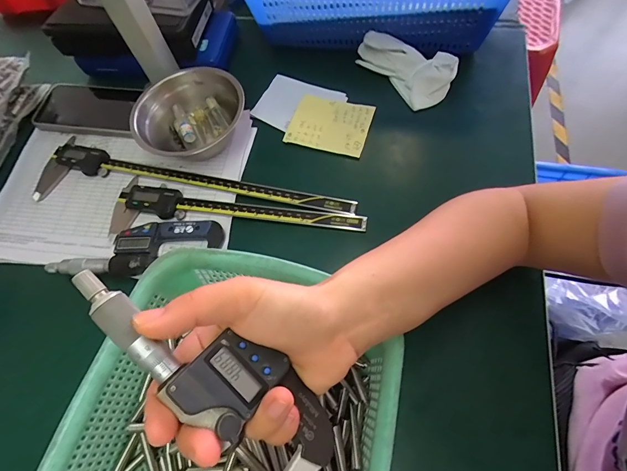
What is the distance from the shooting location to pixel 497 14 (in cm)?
37.3

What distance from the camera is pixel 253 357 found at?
0.189 m

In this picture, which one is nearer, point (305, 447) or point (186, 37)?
point (305, 447)

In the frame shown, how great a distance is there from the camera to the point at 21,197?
0.420 meters

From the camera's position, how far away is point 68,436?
0.810 feet

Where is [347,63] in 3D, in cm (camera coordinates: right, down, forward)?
(4.4, -22.2, 45.3)

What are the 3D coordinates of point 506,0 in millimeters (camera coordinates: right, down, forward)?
(191, -232, 346)

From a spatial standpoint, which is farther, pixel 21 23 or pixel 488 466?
pixel 21 23

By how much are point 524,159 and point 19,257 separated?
0.577m

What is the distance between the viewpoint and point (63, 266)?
364mm

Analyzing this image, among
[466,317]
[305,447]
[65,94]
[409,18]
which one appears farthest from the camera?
[65,94]

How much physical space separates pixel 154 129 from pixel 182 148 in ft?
0.118

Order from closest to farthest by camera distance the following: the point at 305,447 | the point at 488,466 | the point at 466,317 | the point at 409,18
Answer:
the point at 305,447
the point at 488,466
the point at 466,317
the point at 409,18

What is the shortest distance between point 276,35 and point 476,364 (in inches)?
17.70

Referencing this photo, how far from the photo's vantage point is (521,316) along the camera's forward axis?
313 mm

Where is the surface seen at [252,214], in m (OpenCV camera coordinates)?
(-0.067, -0.022, 0.379)

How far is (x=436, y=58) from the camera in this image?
0.404m

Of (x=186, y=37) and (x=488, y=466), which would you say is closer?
(x=488, y=466)

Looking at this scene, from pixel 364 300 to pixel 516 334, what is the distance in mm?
191

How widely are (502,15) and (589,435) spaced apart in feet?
1.606

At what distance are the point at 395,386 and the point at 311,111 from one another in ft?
1.056

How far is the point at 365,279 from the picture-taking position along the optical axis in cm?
20.9

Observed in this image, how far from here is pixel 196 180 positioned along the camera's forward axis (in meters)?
0.402
